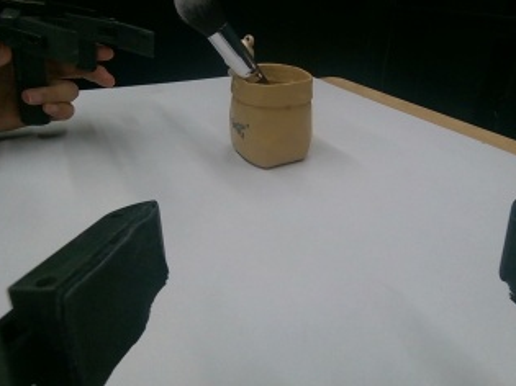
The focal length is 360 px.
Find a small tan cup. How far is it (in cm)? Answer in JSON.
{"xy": [272, 105], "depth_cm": 29.7}
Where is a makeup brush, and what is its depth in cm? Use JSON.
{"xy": [194, 15], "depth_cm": 26.1}
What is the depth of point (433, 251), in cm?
23.7
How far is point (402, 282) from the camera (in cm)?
21.1
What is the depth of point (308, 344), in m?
0.172
